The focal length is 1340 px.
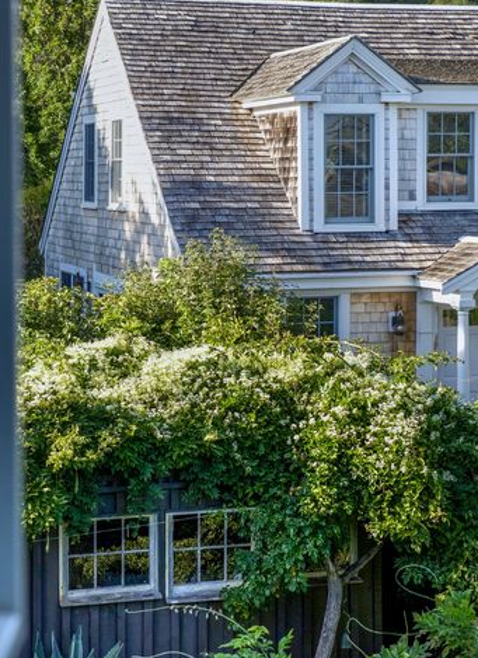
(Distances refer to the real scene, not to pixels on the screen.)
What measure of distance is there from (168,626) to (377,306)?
6966mm

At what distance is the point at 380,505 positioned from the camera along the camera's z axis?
10.2 metres

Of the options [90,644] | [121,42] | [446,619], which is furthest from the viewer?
[121,42]

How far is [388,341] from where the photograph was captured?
53.9 ft

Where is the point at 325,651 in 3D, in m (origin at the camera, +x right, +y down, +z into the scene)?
(0.67, 2.47, 10.29)

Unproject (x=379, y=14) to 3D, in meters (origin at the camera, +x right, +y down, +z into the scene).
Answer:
(1.97, -4.42, 18.96)

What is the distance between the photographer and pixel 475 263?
616 inches

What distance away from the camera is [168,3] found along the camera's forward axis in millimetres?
18405

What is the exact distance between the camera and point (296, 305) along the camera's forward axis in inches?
584

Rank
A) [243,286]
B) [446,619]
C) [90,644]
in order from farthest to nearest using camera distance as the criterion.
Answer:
[243,286]
[90,644]
[446,619]

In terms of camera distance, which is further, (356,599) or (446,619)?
(356,599)

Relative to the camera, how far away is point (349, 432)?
10.3m

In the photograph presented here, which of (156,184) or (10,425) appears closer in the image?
(10,425)

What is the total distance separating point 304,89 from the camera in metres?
15.8

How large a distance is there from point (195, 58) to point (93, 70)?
7.23 feet

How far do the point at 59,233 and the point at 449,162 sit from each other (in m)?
7.38

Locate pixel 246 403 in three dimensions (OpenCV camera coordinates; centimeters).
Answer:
(5, 58, 1044)

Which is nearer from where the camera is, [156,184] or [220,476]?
[220,476]

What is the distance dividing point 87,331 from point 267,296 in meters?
2.01

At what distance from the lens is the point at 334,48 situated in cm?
1594

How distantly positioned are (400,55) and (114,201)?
4.36 m

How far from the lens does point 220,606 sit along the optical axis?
10449 millimetres

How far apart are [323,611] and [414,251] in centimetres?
669
